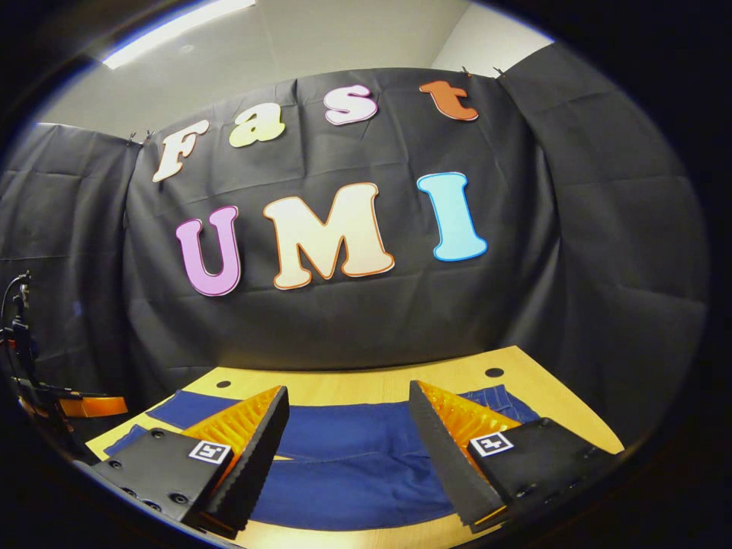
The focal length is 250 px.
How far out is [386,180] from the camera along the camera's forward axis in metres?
0.738

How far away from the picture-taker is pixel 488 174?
2.365ft

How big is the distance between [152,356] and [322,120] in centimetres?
137.8

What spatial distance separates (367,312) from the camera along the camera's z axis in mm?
748

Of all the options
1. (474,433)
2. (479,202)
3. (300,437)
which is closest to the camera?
(474,433)

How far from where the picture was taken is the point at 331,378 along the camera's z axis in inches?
28.16

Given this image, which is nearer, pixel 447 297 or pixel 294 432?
pixel 294 432

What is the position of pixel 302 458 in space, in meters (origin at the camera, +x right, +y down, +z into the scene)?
(-0.115, 0.410, 0.336)

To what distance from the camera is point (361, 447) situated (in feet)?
1.221

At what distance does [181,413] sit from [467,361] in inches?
35.60

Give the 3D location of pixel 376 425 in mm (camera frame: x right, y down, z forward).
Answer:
(31, 378, 448)

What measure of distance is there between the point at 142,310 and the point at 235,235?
653 mm

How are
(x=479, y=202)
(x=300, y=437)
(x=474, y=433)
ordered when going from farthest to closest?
(x=479, y=202) → (x=300, y=437) → (x=474, y=433)

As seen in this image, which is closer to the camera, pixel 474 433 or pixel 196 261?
pixel 474 433

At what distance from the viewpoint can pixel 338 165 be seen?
0.741 m

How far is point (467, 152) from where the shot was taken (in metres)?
0.721

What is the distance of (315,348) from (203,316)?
1.459 feet

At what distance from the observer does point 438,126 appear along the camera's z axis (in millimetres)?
723

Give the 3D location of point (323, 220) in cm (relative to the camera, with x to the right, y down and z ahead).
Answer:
(-13.1, -19.3, 74.6)

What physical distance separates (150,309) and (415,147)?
1.293 metres

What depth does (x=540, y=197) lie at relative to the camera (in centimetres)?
71.8

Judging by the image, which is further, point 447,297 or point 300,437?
point 447,297

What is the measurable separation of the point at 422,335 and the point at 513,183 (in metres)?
0.695
